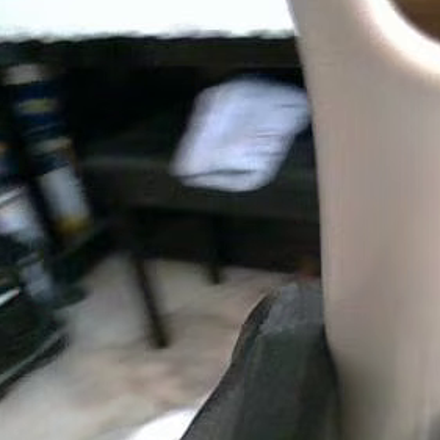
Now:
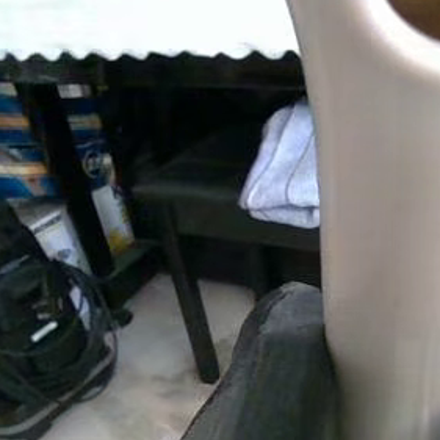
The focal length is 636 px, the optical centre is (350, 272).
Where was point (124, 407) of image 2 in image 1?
[81, 372]
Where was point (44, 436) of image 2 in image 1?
[3, 398]
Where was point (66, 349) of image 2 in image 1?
[23, 318]
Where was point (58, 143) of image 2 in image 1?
[13, 125]
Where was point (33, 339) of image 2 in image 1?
out of view
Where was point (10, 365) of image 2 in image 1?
out of view
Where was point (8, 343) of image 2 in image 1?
out of view
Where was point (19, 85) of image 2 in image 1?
out of view
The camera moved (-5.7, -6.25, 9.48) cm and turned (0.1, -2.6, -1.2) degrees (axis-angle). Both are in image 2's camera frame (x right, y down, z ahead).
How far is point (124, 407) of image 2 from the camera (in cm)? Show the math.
Match in image 1: (81, 372)
Lens distortion: small
With the camera's turn undone = (81, 372) rotated by (-0.1, 2.6, 1.2) degrees = (112, 366)
Shift in y = 366 − 407 = -41 px
Pixels from centre = 366 − 272 = 94 px
Depth = (focal length × move down − pixels from centre × move ahead) / shift = (636 × (-6.25) − 94 × 9.48) / (-41) = (-3975 − 891.12) / (-41) = -4866.12 / (-41) = 118.7 cm
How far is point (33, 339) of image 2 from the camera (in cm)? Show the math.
Match in image 1: out of view, so can't triangulate
Estimated depth ≈ 106.4 cm
